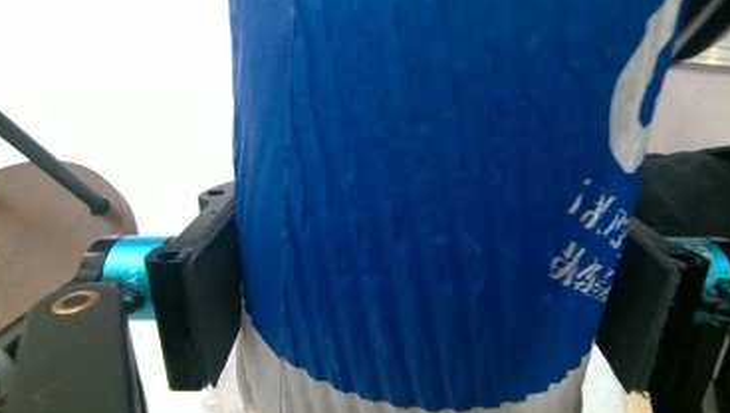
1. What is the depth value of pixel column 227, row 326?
80mm
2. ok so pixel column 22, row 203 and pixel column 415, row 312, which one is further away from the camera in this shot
pixel column 22, row 203
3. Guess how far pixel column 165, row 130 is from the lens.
227mm
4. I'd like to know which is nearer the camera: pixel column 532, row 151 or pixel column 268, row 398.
pixel column 532, row 151
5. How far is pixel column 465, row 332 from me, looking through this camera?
64mm
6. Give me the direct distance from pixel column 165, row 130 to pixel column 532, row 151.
216mm
